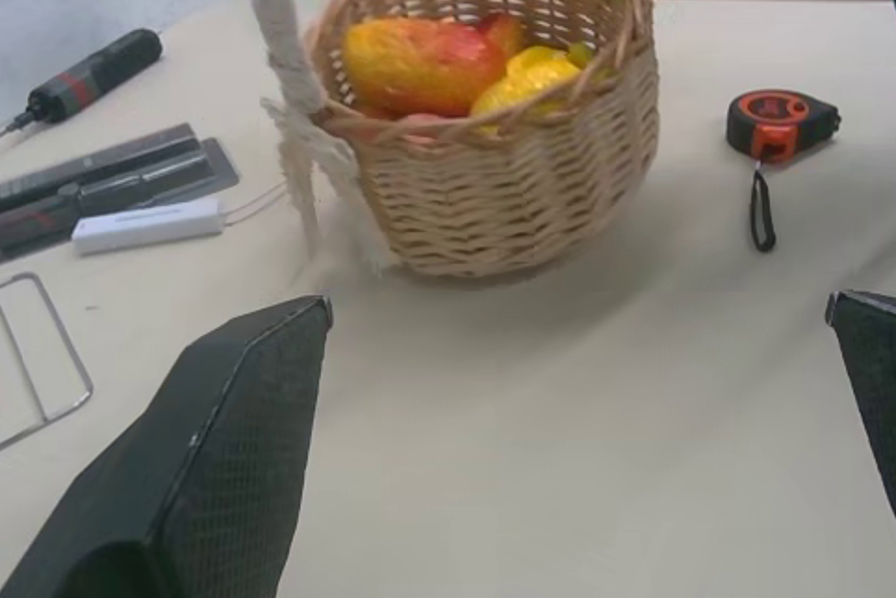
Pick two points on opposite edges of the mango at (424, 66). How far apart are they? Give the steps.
Actual size ≈ 9.0 cm
Edge pixels: (346, 63), (504, 71)
Apparent size = √((504 − 346)² + (71 − 63)²) = 158 px
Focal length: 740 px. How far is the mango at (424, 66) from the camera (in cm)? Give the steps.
Distance from the camera = focal length × actual size / apparent size = 740 × 9.0 / 158 = 42.2 cm
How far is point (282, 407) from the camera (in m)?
0.081
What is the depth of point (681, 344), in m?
0.364
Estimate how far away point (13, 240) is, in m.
0.499
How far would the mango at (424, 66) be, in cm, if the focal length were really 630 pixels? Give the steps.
Distance from the camera = focal length × actual size / apparent size = 630 × 9.0 / 158 = 35.9 cm
